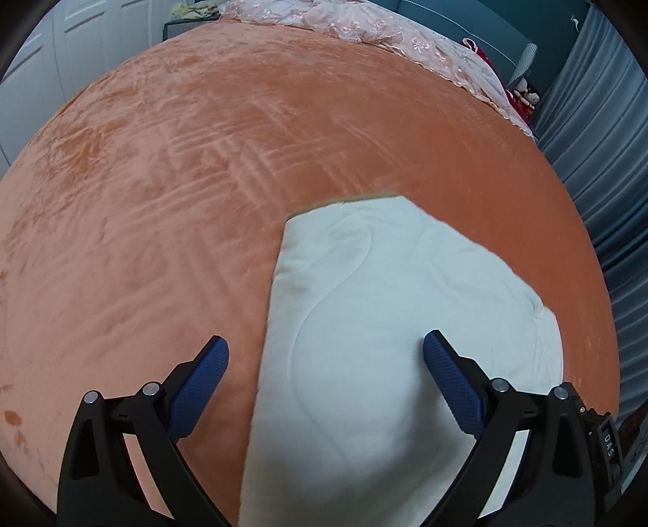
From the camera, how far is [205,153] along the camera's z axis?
9.36 inches

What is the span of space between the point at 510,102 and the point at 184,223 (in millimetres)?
1600

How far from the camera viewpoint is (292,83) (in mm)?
364

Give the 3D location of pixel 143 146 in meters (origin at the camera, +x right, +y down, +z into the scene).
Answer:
(-0.221, -0.144, 0.223)

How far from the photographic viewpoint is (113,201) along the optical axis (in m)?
0.182

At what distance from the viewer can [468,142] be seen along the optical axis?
437 mm

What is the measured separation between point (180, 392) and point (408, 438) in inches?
4.23

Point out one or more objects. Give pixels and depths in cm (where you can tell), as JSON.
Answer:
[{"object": "pale pink lace bedspread", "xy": [344, 20]}, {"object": "orange plush bed cover", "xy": [182, 182], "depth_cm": 21.2}]

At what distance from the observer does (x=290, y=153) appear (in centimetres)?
26.4

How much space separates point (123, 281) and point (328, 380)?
0.174 m

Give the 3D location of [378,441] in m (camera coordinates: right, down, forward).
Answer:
(0.027, 0.088, 0.099)

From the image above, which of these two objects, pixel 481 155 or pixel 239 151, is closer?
pixel 239 151

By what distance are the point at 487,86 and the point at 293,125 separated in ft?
4.041

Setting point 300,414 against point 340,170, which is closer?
point 300,414

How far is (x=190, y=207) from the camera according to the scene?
202 millimetres

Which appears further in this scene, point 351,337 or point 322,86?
point 322,86

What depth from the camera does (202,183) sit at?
0.714 feet

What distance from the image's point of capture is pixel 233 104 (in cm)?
29.5
